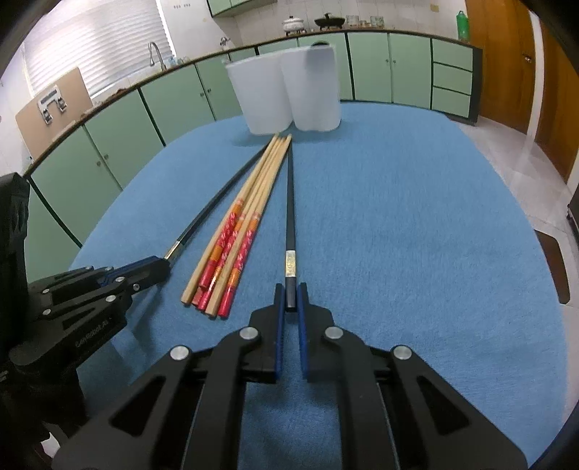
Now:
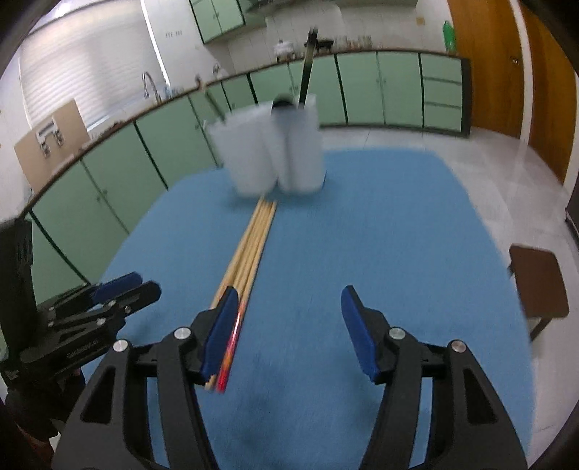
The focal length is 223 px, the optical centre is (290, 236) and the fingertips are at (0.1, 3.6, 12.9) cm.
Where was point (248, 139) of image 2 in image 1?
[266, 75]
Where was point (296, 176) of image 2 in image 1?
[313, 114]
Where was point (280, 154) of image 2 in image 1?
[298, 91]
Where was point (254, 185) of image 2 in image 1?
[268, 125]
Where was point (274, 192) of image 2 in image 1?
[289, 129]
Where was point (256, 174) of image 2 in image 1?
[271, 113]
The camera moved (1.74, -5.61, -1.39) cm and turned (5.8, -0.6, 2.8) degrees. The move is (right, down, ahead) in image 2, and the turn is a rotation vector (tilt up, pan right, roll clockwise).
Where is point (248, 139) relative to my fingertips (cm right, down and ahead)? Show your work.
Same point in image 1: (266, 75)
Lens distortion: too large to triangulate
Depth ≈ 26.7 cm
Right of the camera ≈ -5.4 cm
Down from the camera ≈ -12.7 cm
Offset = (right, down, depth) - fingertips = (-5.4, -12.7, 26.7) - (0.1, 3.6, 12.9) = (-5.5, -16.3, 13.8) cm
Between the fingers? no
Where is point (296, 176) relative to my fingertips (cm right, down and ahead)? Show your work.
Same point in image 1: (313, 114)
Lens distortion: too large to triangulate
Depth ≈ 29.5 cm
Right of the camera ≈ 0.9 cm
Down from the camera ≈ -8.2 cm
Offset = (right, down, depth) - fingertips = (0.9, -8.2, 29.5) - (0.1, 3.6, 12.9) = (0.8, -11.8, 16.6) cm
Between the fingers? no
